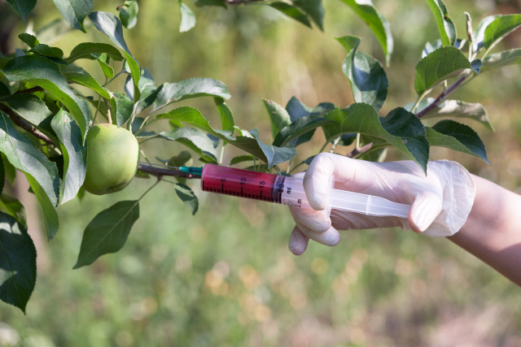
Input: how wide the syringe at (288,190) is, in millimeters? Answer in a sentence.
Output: The real width of the syringe at (288,190) is roughly 24 millimeters.
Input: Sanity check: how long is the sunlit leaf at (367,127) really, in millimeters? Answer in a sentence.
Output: A ruler laid along the sunlit leaf at (367,127) would read about 81 millimeters.
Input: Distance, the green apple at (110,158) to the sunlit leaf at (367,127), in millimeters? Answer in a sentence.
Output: In the real scene, the green apple at (110,158) and the sunlit leaf at (367,127) are separated by 194 millimeters, point to point.
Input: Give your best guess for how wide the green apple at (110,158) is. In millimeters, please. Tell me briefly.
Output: The width of the green apple at (110,158) is 52 millimeters.
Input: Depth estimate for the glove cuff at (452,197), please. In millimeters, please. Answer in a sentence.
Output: Relative to the camera, the glove cuff at (452,197) sits at a depth of 476 millimeters.
